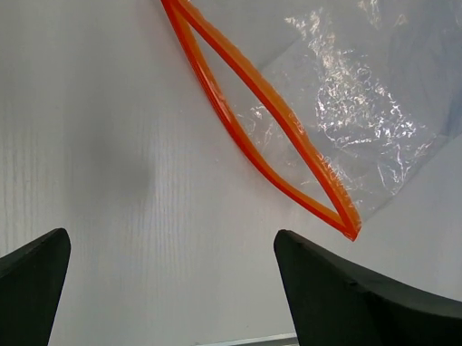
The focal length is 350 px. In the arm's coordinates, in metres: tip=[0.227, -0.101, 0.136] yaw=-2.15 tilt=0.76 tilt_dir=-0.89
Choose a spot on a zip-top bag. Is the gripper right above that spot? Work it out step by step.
Zip-top bag: pixel (341, 91)
Where the gripper would land: (130, 194)
Offset right in the picture ≈ 0.182 m
Offset up in the picture ≈ 0.084 m
Picture right, in the arm's axes = (cos(yaw), sin(yaw)) = (cos(-2.15), sin(-2.15)) = (-0.547, -0.837)
Picture up, in the arm's axes = (-sin(yaw), cos(yaw)) = (0.837, -0.547)
Move = offset right × picture right + offset up × picture up = 0.182 × (-0.547, -0.837) + 0.084 × (0.837, -0.547) = (-0.029, -0.198) m
Goal = tip + move = (0.227, -0.101) + (-0.029, -0.198) = (0.198, -0.299) m
Distance to move = √((-0.029)² + (-0.198)²) = 0.200 m
Lined up (within 0.02 m)? 0.200 ≥ 0.02, so no
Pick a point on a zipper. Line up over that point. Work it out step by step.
Zipper: pixel (250, 109)
Where the gripper would land: (130, 194)
Offset right in the picture ≈ 0.097 m
Offset up in the picture ≈ 0.066 m
Picture right, in the arm's axes = (cos(yaw), sin(yaw)) = (cos(-2.15), sin(-2.15)) = (-0.547, -0.837)
Picture up, in the arm's axes = (-sin(yaw), cos(yaw)) = (0.837, -0.547)
Move = offset right × picture right + offset up × picture up = 0.097 × (-0.547, -0.837) + 0.066 × (0.837, -0.547) = (0.002, -0.117) m
Goal = tip + move = (0.227, -0.101) + (0.002, -0.117) = (0.229, -0.218) m
Distance to move = √(0.002² + (-0.117)²) = 0.117 m
Lined up to begin with (within 0.02 m)? 0.117 ≥ 0.02, so no
